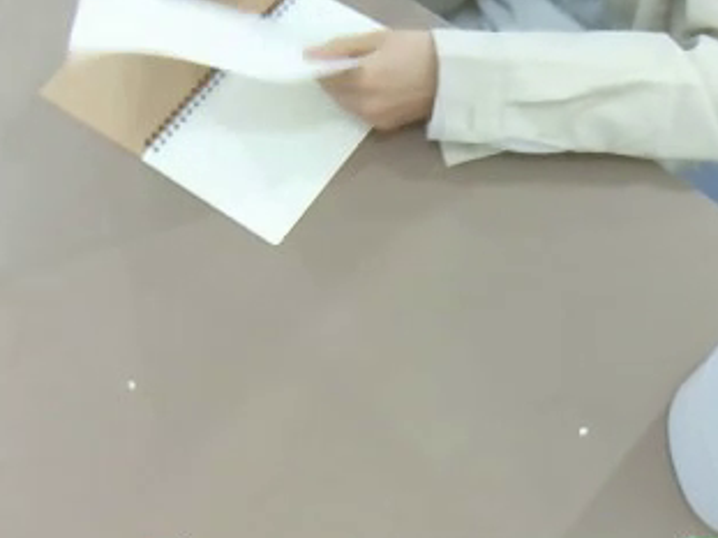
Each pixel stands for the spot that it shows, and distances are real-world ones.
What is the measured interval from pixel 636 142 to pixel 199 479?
0.400m

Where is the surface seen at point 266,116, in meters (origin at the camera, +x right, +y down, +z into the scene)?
(-0.076, -0.123, 0.672)

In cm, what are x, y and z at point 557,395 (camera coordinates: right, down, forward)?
(13.6, 8.7, 56.4)

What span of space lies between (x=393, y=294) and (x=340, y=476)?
0.445 ft

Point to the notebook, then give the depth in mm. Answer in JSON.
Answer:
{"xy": [241, 151], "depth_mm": 662}

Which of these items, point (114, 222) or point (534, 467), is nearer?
point (534, 467)

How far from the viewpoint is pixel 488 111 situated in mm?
597

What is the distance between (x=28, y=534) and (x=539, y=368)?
39.0 cm

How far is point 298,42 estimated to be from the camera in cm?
68.0

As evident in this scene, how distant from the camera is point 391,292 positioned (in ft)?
1.985

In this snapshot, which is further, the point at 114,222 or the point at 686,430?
the point at 114,222

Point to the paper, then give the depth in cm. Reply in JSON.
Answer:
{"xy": [195, 26], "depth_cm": 60.0}

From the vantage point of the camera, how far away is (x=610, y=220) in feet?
2.009

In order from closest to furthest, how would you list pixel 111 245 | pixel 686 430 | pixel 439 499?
pixel 686 430 → pixel 439 499 → pixel 111 245

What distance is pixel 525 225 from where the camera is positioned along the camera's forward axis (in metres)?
0.616

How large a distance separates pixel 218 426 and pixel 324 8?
14.39 inches

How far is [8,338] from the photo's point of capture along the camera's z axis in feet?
2.040

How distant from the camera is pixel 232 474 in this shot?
0.566 metres

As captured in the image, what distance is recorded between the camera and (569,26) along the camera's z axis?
0.748 meters
